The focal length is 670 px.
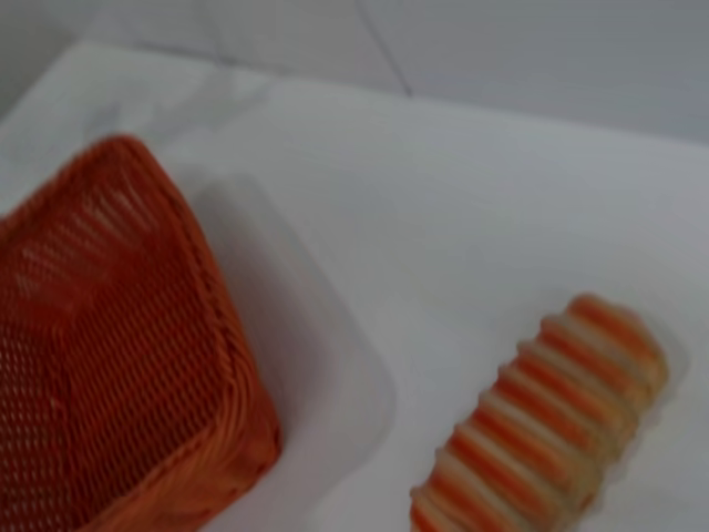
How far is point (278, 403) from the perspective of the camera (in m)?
0.403

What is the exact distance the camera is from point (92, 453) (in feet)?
1.421

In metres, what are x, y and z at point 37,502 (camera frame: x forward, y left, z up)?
(0.406, 0.195, -0.141)

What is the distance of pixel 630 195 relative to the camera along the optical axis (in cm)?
36.7

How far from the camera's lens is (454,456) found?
0.295 m

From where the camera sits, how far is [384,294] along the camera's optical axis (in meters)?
0.410

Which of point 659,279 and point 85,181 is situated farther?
point 85,181

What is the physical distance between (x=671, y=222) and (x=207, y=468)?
25.8 cm

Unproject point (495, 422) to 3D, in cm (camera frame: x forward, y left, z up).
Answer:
(29.4, -5.8, -6.8)

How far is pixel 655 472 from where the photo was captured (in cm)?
28.9

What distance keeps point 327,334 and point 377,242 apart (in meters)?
0.069

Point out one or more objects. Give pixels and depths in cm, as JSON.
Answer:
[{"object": "bread", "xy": [543, 426], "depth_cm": 28.5}, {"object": "basket", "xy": [112, 334], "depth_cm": 48.6}]

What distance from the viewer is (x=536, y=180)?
403 mm

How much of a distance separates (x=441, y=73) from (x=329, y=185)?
0.363 feet

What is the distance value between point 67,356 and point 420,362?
283 mm

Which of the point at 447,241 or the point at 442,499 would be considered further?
the point at 447,241

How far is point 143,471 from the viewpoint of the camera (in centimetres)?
40.2
